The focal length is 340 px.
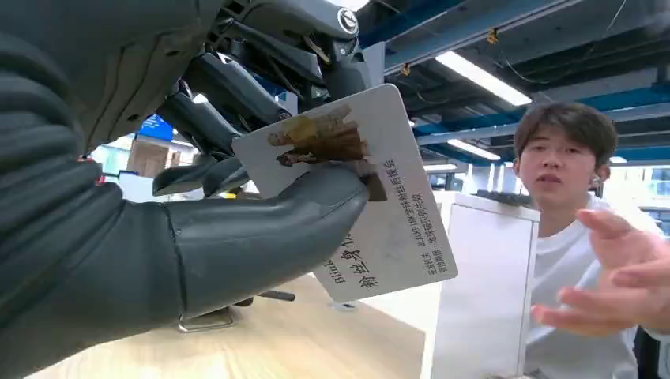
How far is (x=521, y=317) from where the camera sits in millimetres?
499

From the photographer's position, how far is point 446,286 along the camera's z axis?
0.44 meters
